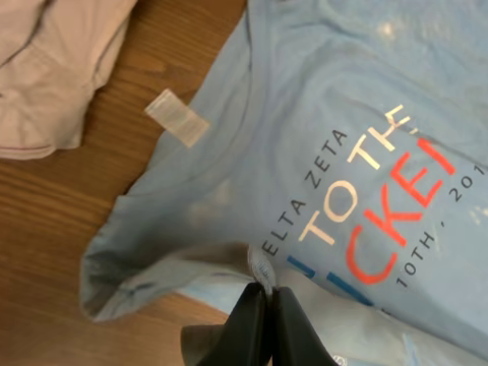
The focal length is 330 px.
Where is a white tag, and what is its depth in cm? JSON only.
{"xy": [182, 122], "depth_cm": 27.1}
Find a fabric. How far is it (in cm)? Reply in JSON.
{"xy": [374, 102], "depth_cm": 31.3}
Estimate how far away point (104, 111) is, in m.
0.262
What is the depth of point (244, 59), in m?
0.281
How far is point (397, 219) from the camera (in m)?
0.322
